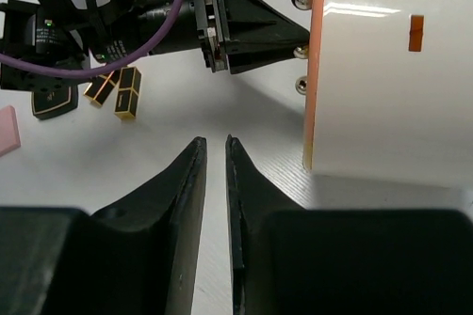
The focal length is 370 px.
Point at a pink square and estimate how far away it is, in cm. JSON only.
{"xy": [1, 133], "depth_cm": 54.5}
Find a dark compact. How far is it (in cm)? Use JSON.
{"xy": [54, 102], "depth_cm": 53.8}
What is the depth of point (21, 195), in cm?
50.1
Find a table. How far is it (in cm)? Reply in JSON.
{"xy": [241, 110], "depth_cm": 49.2}
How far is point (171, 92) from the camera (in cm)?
52.7
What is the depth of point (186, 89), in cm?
52.4
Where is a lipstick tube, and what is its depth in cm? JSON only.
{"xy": [126, 93], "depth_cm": 51.5}
